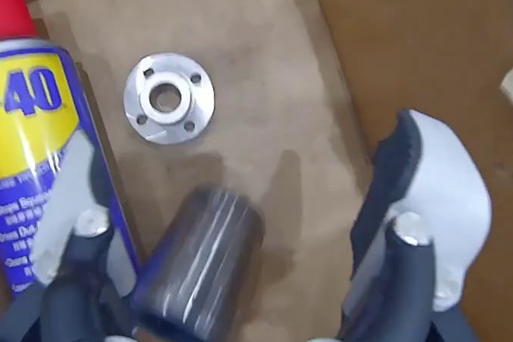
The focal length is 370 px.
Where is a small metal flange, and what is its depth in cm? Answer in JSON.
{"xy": [168, 96], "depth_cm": 23.0}
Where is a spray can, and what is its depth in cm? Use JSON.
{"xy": [16, 91], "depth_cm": 17.0}
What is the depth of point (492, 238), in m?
0.14
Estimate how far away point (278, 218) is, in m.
0.23
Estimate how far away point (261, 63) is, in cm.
23.1
